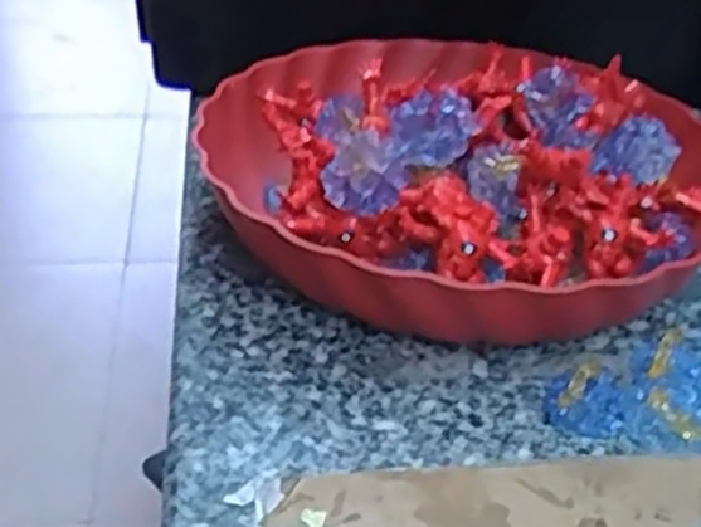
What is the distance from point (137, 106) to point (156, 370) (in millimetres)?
775

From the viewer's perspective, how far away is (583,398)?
14.63 inches

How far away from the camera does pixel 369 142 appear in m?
0.37

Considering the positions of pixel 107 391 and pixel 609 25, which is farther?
pixel 107 391

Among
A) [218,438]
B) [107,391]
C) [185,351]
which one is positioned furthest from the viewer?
[107,391]

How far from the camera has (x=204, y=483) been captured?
0.34 meters

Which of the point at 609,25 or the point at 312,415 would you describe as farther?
the point at 609,25

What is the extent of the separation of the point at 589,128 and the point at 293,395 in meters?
0.18

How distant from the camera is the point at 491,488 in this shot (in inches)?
12.98

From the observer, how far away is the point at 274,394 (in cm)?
37.7

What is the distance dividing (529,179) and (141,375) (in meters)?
1.26

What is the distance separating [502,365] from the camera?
39.7 cm

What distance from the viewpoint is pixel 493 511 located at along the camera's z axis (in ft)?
1.05

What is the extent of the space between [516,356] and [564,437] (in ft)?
0.15

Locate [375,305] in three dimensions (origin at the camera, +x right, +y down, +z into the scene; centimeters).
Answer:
(1.0, 1.6, 37.9)

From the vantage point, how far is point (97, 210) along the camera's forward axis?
213.5 centimetres

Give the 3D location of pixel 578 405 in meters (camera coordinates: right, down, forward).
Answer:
(0.085, 0.053, 0.368)

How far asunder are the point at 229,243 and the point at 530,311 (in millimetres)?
152

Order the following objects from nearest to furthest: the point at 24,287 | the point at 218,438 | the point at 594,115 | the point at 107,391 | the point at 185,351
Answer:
the point at 218,438
the point at 185,351
the point at 594,115
the point at 107,391
the point at 24,287

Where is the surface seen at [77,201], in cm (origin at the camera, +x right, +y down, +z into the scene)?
(-59.2, -13.3, 219.0)

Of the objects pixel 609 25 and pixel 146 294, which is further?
pixel 146 294

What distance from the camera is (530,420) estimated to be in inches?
14.55

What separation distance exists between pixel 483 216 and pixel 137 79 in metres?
1.89
